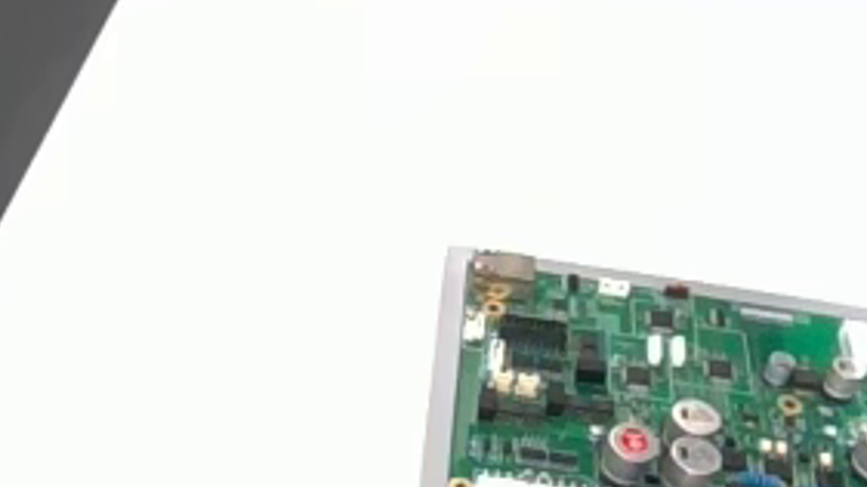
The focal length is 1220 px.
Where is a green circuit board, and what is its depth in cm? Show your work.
Position in the image: (538, 380)
Endpoints: (458, 380), (866, 449)
Apparent size = √((866 − 458)² + (449 − 380)²) = 414 px
Actual size ≈ 15.9 cm
Distance = focal length × actual size / apparent size = 1220 × 15.9 / 414 = 46.9 cm
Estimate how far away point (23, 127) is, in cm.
181.8
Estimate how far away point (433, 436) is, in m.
0.47
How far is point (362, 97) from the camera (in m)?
0.86
